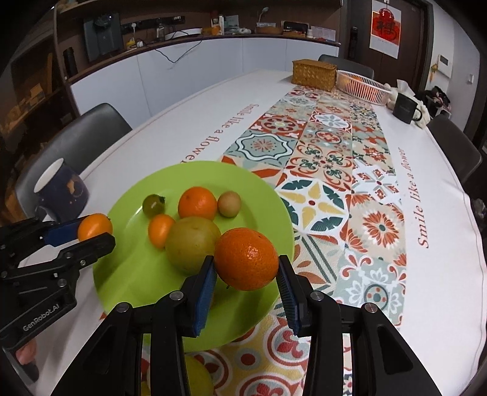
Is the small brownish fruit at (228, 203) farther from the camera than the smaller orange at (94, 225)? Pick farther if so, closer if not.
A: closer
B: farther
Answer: B: farther
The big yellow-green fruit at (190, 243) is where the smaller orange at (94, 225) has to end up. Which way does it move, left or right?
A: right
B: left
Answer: A: right
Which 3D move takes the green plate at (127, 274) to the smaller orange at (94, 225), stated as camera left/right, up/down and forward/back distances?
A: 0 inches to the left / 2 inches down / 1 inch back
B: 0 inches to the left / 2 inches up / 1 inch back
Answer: B: 0 inches to the left / 2 inches up / 1 inch back
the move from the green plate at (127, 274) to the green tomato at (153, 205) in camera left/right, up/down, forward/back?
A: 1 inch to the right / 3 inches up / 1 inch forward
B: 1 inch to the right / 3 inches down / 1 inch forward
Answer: A: 1 inch to the right / 3 inches up / 1 inch forward
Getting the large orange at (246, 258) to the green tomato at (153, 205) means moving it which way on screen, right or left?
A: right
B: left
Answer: B: left
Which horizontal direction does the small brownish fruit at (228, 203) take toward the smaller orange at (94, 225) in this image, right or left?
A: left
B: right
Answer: A: left
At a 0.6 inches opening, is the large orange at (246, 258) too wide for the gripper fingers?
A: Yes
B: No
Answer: A: Yes
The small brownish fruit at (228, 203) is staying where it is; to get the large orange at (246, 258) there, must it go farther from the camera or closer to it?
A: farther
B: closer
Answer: A: farther
